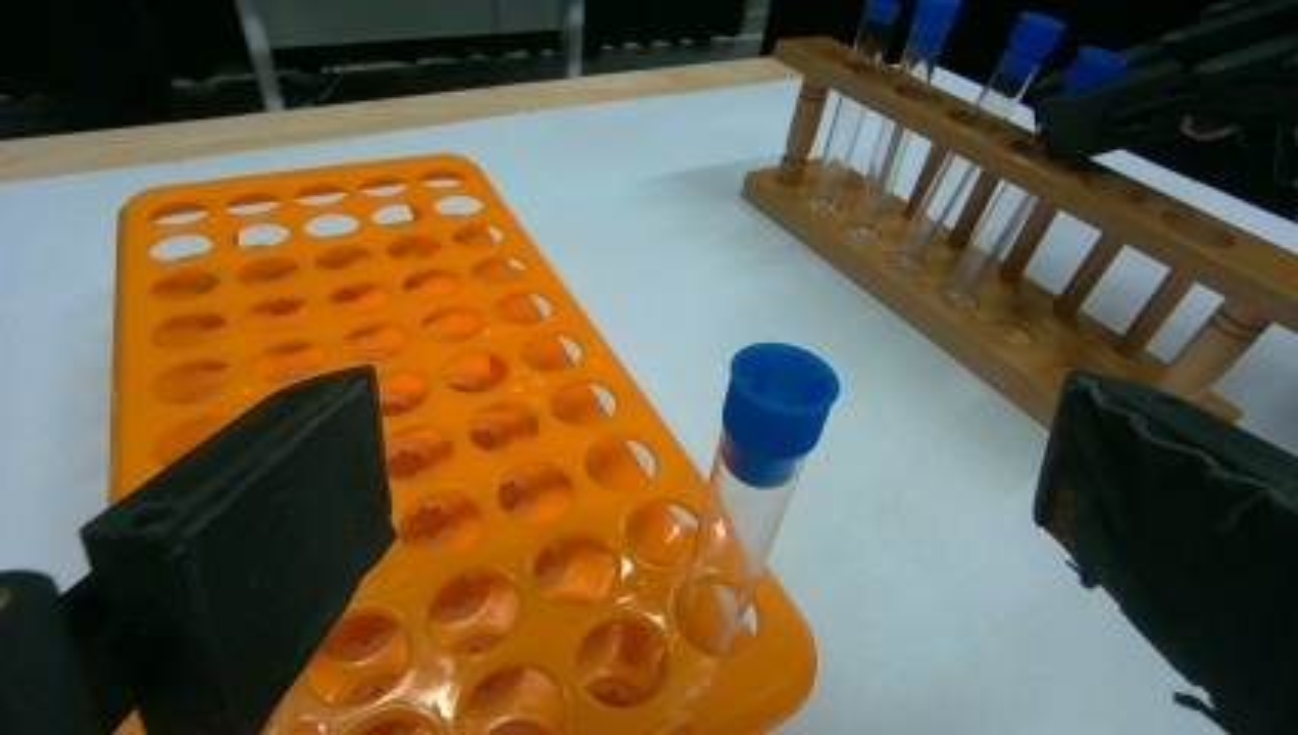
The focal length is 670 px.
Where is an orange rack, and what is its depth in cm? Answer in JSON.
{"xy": [298, 274], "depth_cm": 20.9}
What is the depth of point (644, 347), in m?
0.28
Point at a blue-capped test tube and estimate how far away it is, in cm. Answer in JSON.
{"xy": [782, 393], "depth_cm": 10.1}
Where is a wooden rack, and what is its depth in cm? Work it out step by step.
Location: (1024, 338)
Edge pixels: (782, 160), (1230, 366)
Size in pixels = sqrt((1230 - 782)**2 + (366 - 160)**2) = 493 px
Physical size ~ 21.5 cm
Depth = focal length * physical size / size in pixels = 670 * 21.5 / 493 = 29.2 cm
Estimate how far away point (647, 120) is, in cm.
44.7
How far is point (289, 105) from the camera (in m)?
1.73
